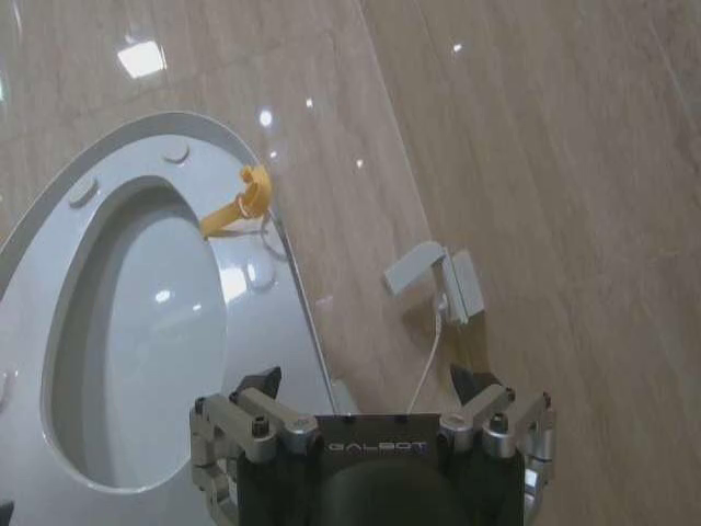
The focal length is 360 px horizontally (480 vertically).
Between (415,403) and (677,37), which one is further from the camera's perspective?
(415,403)

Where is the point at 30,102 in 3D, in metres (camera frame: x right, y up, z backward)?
(-0.736, 0.288, -0.807)

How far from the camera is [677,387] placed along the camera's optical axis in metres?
0.297

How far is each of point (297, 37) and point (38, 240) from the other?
62.8cm

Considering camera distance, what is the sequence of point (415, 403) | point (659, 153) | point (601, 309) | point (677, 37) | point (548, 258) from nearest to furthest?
point (677, 37), point (659, 153), point (601, 309), point (548, 258), point (415, 403)

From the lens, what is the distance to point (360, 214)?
2.638 ft

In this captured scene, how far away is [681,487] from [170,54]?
3.431 ft

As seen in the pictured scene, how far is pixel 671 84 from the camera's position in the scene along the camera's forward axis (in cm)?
25.3

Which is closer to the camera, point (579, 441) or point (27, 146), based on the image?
point (579, 441)

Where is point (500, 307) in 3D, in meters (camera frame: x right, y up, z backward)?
(0.230, -0.043, -0.556)

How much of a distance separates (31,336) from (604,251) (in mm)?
636

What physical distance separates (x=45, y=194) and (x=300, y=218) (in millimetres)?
436

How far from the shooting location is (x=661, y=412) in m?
0.316

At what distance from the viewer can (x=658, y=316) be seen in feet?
0.984

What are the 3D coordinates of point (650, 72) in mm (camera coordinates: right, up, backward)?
(224, 112, -265)

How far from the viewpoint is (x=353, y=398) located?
0.734 meters

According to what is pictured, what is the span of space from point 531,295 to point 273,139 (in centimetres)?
60.8

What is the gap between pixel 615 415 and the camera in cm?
37.0

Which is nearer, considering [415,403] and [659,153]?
[659,153]

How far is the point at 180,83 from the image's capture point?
837 millimetres

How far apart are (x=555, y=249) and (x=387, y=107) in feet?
1.760

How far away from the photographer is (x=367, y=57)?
0.865m

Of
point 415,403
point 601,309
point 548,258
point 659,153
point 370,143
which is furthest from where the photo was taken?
point 370,143
